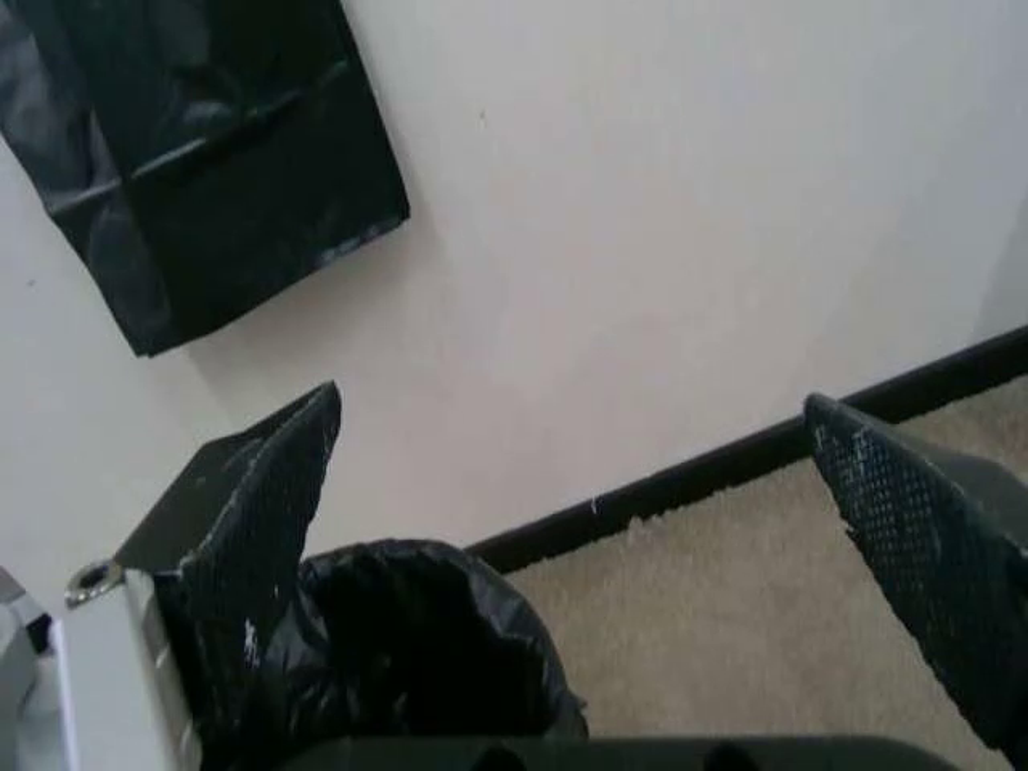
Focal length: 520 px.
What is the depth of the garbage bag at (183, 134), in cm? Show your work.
True span ≈ 30.2 cm
Endpoints: (38, 192), (360, 64)
Apparent span = √((360 − 38)² + (192 − 64)²) = 347 px
Depth = focal length × true span / apparent span = 520 × 30.2 / 347 = 45.3 cm
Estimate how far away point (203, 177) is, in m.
0.465
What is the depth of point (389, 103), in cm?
48.7
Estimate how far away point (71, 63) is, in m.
0.425
